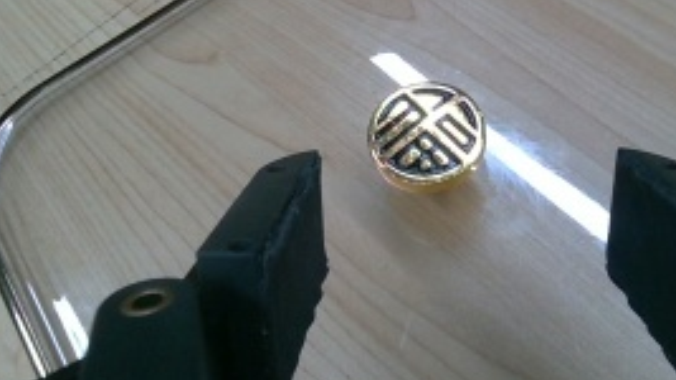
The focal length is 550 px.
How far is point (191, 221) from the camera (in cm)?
17.8
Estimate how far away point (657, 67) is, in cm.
18.8
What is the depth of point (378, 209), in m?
0.173
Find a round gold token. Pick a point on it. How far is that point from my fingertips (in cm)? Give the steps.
Where the fingertips would meet: at (462, 181), depth ~ 11.2 cm
Round gold token: at (429, 135), depth ~ 15.1 cm
Ahead = object depth - fingertip depth = 15.1 - 11.2 = 3.9 cm
Right of the fingertips ~ -0.6 cm
Down from the fingertips ~ -1.0 cm
Straight-line distance = sqrt(ahead**2 + right**2 + down**2) = sqrt(3.9**2 + (-0.6)**2 + (-1.0)**2) = 4.1 cm
